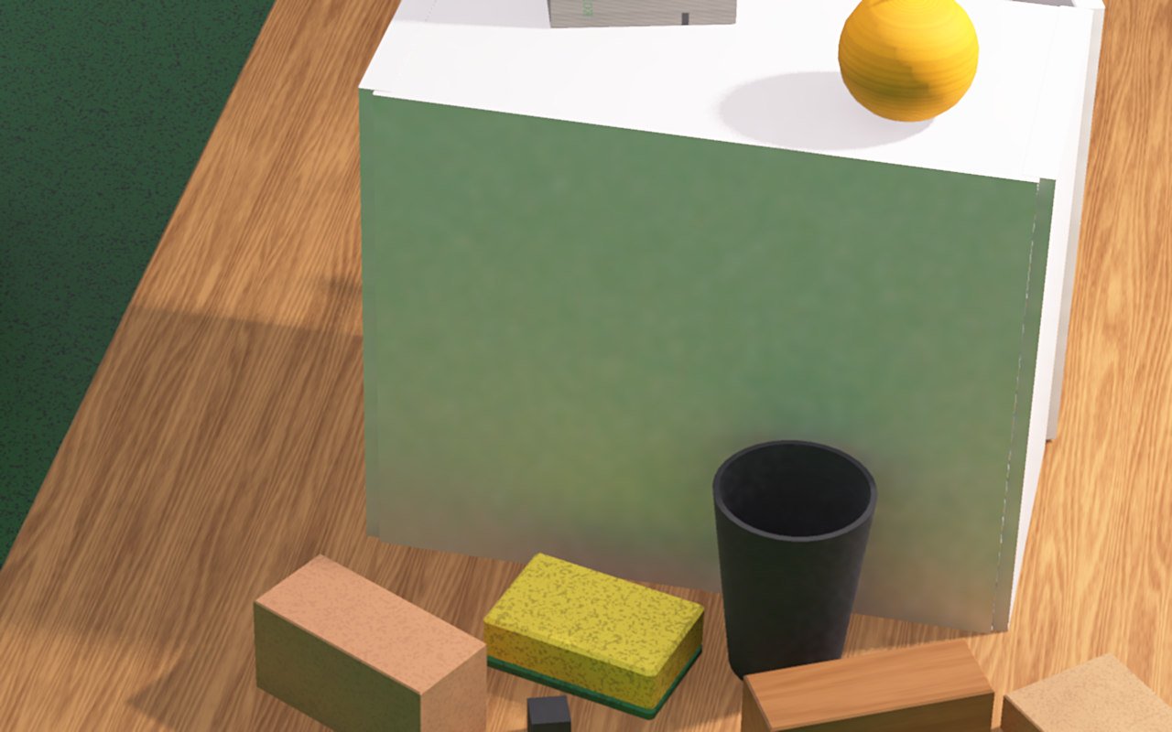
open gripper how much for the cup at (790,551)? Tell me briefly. A grasp on the cup at (790,551) requires a jaw opening of about 0.07 m.
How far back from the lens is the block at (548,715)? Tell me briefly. In camera coordinates, the block at (548,715) has a depth of 1.81 m.
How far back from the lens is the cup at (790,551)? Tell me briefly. In camera coordinates, the cup at (790,551) has a depth of 1.78 m.
